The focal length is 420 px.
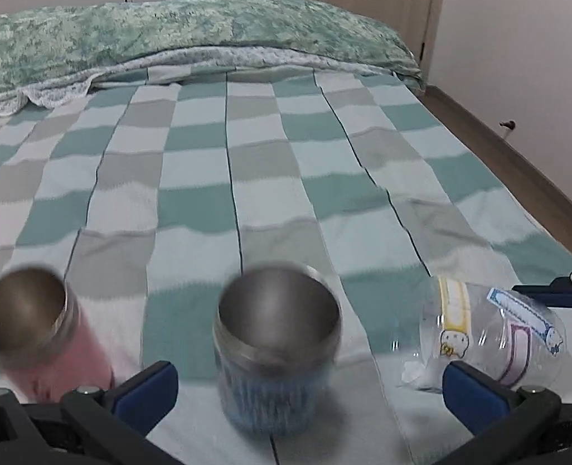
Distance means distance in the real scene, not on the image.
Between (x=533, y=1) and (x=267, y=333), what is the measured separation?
1920 mm

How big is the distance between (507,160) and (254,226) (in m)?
1.698

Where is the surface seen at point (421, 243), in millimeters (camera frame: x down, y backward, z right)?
(12, -464, 156)

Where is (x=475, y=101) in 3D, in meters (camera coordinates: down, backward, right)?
(-0.703, -1.952, 0.978)

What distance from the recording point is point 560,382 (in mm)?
306

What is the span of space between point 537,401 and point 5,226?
1.953 ft

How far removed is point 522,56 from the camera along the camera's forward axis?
155.0 centimetres

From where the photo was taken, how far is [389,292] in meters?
0.406

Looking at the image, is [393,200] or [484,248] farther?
[393,200]

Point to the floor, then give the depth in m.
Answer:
(522, 179), 1.636 m

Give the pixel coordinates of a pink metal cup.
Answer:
[34,336]

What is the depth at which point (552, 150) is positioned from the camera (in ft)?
4.805

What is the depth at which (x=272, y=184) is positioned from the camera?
22.22 inches

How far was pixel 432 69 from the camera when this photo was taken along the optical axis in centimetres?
228.7

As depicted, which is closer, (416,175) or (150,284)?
(150,284)

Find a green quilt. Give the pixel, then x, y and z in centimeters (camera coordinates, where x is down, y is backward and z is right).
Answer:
(134, 35), at (-47.7, -87.7, -36.7)

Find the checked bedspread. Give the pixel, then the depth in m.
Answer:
(257, 180), 0.570 m

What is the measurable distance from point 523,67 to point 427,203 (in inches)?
60.35

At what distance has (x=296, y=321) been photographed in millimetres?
252

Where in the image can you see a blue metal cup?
(276, 353)

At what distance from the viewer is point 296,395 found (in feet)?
0.788

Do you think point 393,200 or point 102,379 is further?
point 393,200
